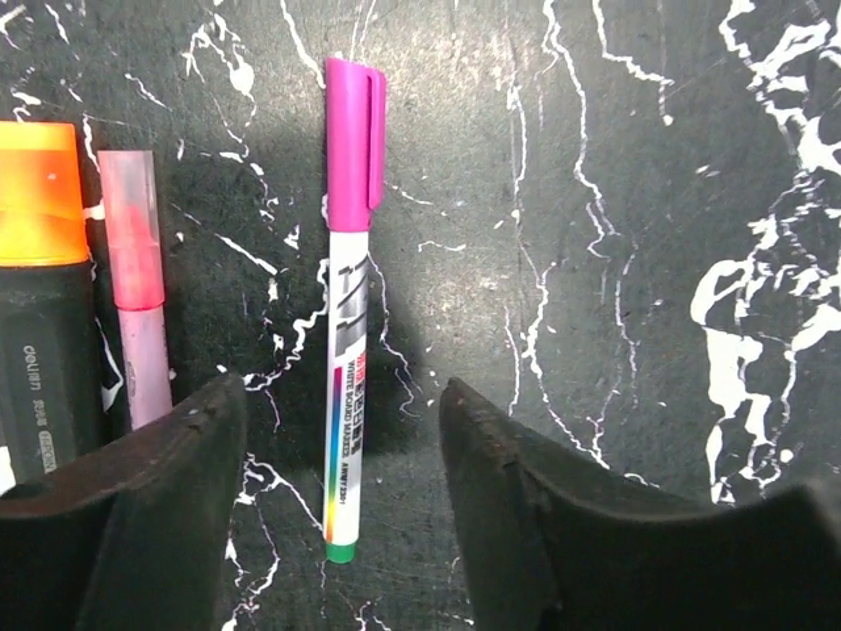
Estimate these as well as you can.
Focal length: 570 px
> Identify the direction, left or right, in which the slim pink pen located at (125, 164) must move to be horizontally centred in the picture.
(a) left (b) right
b
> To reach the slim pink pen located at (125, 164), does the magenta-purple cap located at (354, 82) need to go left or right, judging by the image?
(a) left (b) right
a
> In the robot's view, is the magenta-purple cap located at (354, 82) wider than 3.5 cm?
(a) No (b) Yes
a
